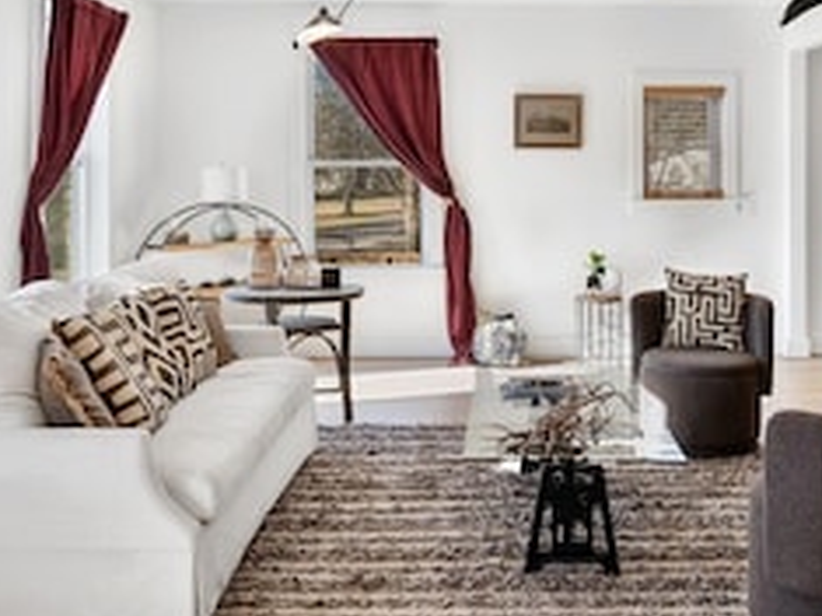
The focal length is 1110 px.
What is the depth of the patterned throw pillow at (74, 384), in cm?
331.1
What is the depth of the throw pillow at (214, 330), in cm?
502.0
